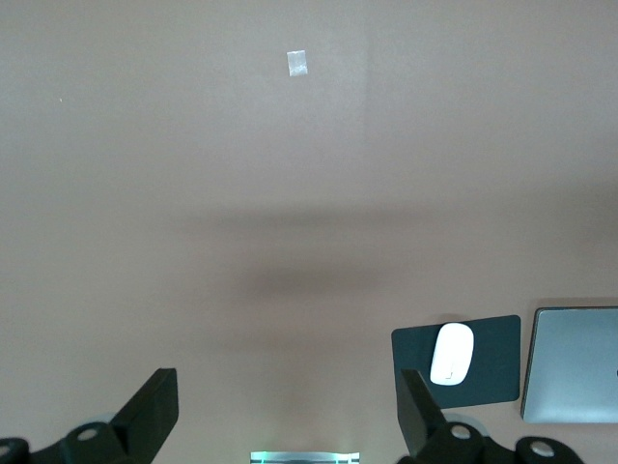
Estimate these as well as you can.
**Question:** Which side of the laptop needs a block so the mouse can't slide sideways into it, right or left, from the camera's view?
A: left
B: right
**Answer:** A

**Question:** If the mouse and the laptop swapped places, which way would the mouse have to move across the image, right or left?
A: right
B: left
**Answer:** A

